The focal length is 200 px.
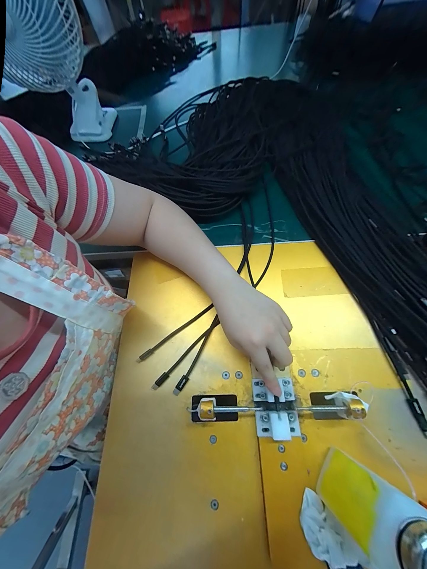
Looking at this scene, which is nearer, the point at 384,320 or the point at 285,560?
the point at 285,560

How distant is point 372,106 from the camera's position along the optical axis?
60.3cm

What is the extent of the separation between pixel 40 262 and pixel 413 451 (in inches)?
17.66

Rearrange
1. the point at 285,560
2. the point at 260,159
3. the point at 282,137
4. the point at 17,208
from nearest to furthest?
the point at 17,208 < the point at 285,560 < the point at 260,159 < the point at 282,137

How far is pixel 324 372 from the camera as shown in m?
0.276

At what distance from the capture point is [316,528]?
0.655 feet

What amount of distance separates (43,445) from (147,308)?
18.7cm

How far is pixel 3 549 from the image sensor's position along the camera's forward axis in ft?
1.942

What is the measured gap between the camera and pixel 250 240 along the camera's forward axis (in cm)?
37.1

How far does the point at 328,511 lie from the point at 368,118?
818 mm

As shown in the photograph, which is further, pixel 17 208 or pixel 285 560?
pixel 285 560

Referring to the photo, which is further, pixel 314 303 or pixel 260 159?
pixel 260 159

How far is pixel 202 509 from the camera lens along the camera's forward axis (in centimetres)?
22.8

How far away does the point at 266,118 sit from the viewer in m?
0.665

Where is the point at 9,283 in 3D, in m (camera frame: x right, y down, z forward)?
(-0.170, -0.001, 0.169)

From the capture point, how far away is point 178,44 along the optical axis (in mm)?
712

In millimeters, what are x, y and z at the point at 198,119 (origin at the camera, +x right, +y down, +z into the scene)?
(-39, -432, 531)

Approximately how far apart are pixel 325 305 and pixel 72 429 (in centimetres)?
36.6

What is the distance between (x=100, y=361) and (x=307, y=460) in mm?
273

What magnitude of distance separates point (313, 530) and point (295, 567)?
0.140 ft

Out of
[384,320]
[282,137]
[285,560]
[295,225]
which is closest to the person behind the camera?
[285,560]

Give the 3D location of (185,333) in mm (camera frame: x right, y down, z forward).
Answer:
(-43, 74, 309)

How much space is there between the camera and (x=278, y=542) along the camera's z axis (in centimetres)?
21.1
